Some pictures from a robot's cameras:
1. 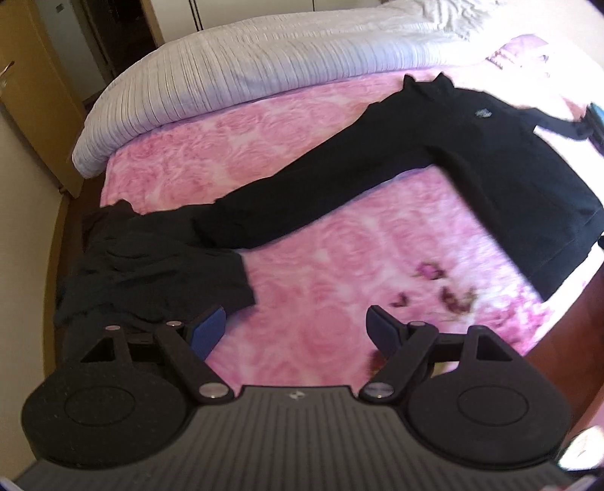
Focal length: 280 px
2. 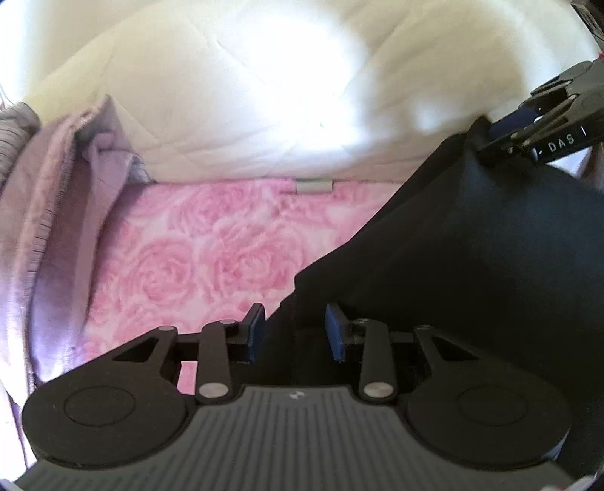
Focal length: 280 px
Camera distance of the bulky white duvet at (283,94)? 9.5 in.
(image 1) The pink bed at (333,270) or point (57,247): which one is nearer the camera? That's the pink bed at (333,270).
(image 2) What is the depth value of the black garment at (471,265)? Around 4.8 in.
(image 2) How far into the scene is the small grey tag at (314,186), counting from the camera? Roughly 12.6 in from the viewpoint.
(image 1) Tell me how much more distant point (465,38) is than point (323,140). By about 6.0 in.
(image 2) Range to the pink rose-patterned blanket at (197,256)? 12.6 in.
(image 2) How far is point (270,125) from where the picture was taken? Maybe 10.4 in.
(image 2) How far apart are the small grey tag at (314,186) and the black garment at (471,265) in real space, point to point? My estimate is 8.8 in.
